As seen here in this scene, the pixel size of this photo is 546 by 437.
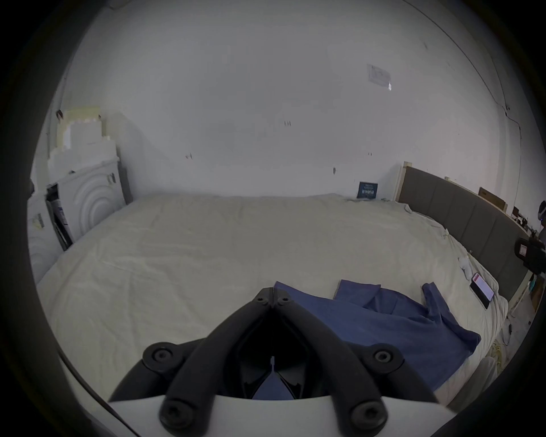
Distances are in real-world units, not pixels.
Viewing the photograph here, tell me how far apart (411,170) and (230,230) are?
4.026ft

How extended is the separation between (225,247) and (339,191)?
0.91 meters

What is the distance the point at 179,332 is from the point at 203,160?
943 millimetres

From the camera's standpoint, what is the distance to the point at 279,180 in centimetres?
101.6

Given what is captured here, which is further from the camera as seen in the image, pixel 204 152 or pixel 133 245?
pixel 204 152

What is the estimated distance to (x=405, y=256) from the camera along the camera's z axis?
455 millimetres

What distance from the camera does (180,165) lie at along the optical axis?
91.2cm

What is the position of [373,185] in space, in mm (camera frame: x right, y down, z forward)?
(766, -256, 1066)

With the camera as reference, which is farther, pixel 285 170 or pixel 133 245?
pixel 285 170

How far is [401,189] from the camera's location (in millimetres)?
944

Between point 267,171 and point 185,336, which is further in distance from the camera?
point 267,171

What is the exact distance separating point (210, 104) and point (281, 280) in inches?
39.03

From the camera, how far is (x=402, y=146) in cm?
91.5

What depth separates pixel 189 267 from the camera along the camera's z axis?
37.7cm

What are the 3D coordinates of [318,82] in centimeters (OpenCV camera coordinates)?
(26.9, -82.4, 72.3)

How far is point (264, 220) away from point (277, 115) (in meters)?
0.64

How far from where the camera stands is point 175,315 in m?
0.26

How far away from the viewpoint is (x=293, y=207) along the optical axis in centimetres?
76.1

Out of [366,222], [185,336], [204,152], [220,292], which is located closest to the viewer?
[185,336]

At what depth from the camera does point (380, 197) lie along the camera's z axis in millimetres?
1113

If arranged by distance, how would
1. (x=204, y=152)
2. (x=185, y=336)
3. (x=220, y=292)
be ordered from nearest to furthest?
(x=185, y=336)
(x=220, y=292)
(x=204, y=152)

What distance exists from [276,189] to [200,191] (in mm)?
509

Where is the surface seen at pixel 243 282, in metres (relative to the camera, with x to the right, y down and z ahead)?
(-0.072, 0.151, 0.359)
